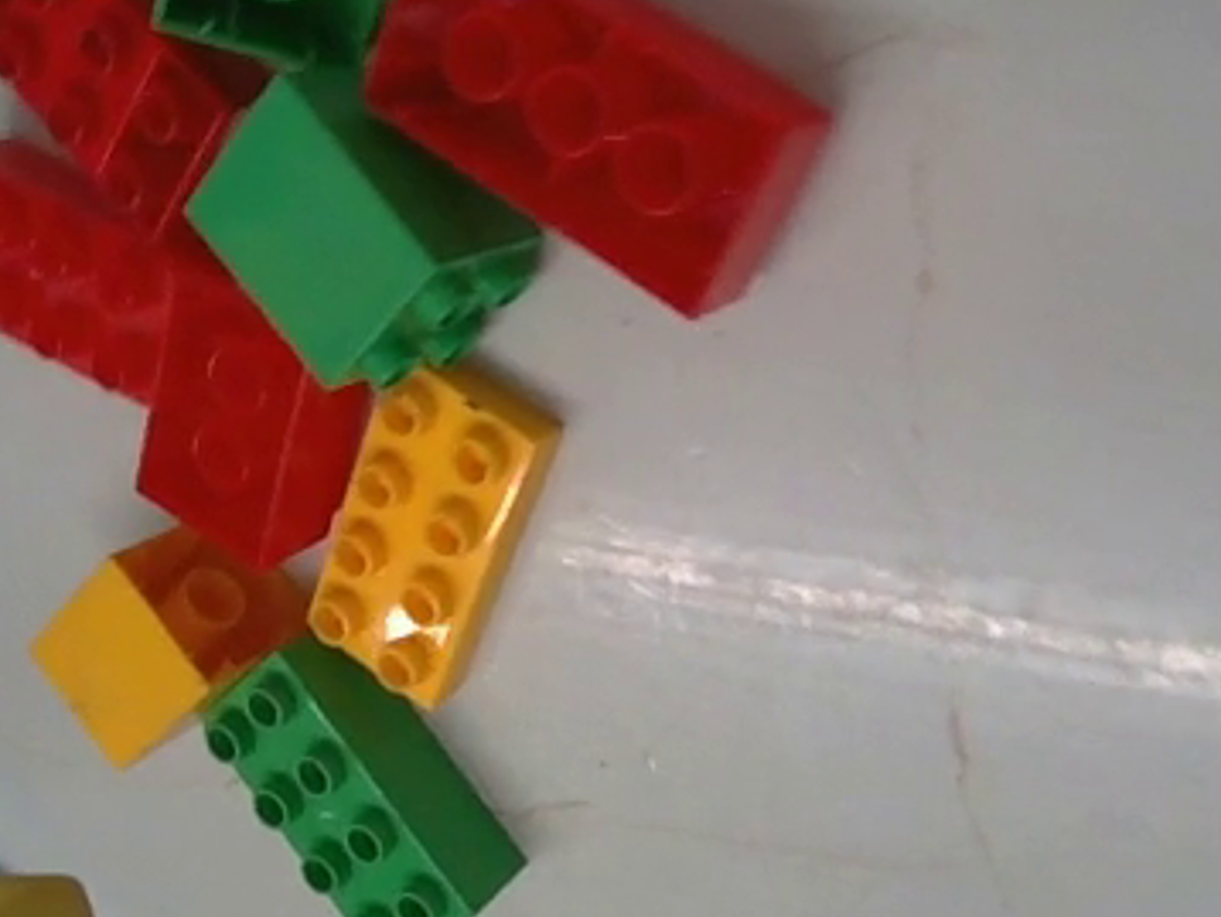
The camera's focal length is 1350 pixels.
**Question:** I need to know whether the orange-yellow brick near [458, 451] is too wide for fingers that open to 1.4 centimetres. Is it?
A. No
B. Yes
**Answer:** B.

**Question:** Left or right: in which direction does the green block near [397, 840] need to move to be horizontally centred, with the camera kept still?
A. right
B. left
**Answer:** A.

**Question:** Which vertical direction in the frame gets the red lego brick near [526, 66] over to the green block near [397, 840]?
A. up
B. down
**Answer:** B.

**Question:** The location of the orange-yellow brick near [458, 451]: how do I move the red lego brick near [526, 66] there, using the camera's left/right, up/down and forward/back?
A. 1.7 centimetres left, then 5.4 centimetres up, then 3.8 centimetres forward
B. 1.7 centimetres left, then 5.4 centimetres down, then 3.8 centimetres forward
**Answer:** B.

